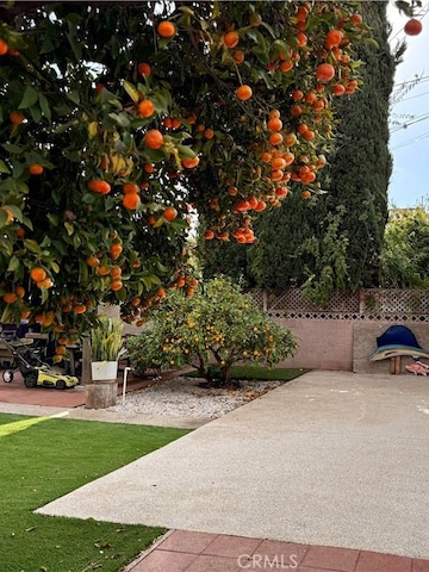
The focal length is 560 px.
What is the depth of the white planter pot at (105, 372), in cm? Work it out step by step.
Edges: (91, 371), (117, 371)
Actual size: about 34.5 cm
Size in the image = 117 - 91 = 26 px
Depth = focal length * actual size / size in the image = 560 * 34.5 / 26 = 743.1 cm
